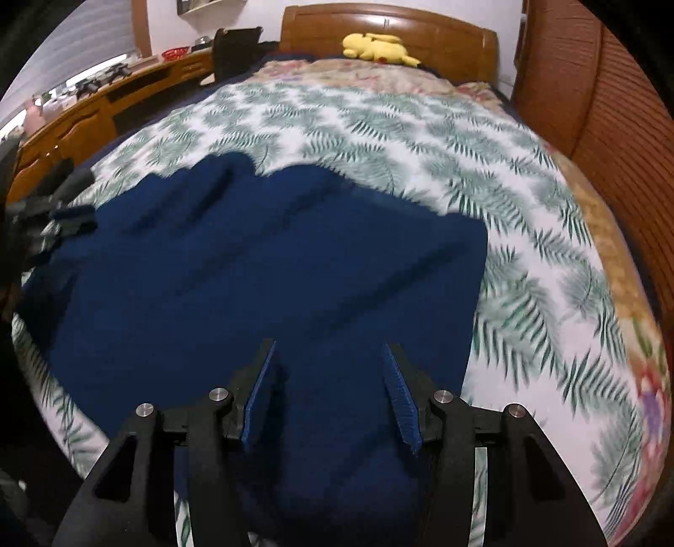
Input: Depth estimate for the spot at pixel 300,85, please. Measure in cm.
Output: Roughly 80.3 cm from the viewpoint.
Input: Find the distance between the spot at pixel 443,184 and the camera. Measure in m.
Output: 0.340 m from the camera.
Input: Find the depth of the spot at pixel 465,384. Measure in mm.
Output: The camera is 165 mm from the spot at pixel 465,384.
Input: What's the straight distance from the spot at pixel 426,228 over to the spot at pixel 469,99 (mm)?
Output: The distance is about 1116 mm.
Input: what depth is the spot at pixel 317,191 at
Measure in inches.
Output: 11.3 in, roughly.
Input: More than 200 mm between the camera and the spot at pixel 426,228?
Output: yep
